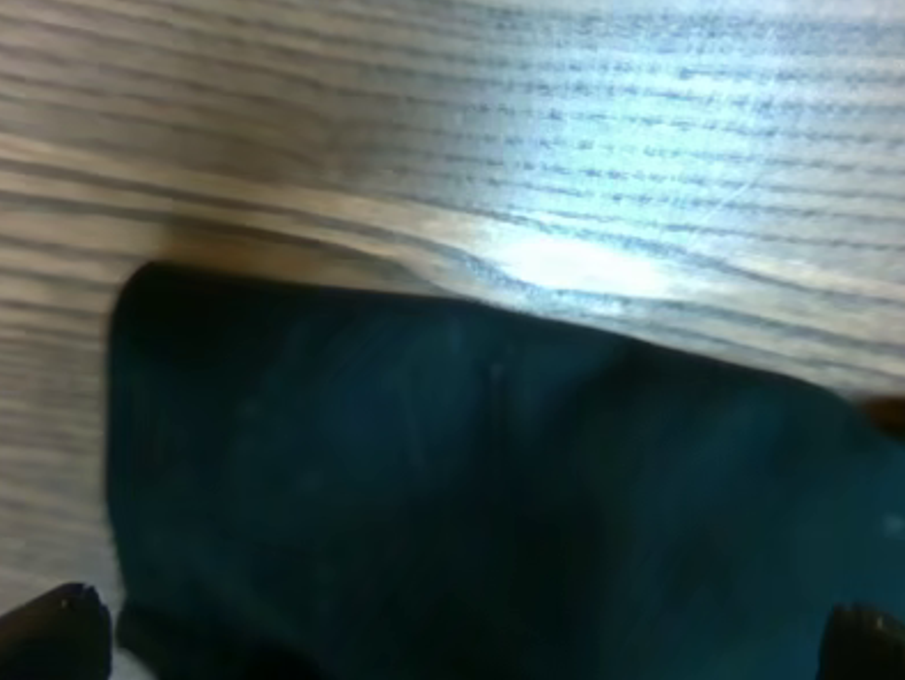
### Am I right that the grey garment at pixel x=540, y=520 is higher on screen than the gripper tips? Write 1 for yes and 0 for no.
1

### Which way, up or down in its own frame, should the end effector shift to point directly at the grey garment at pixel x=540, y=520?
down

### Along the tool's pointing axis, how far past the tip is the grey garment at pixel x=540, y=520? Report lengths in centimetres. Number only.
6.6

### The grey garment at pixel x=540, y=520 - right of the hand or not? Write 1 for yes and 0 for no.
1

